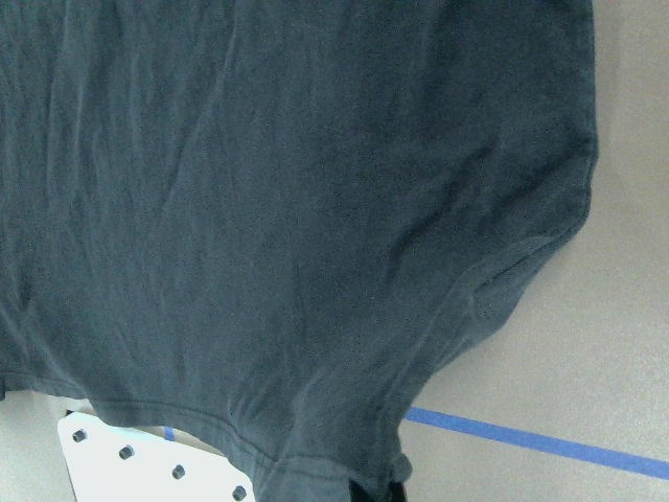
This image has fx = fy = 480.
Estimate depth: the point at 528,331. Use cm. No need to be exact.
~24 centimeters.
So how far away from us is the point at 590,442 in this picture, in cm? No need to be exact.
~25 centimeters.
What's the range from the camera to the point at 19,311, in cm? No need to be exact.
~44 centimeters.
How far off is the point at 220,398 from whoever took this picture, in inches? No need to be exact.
~14 inches.
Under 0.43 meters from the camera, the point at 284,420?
Yep.
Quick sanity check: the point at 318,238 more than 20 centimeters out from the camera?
Yep.
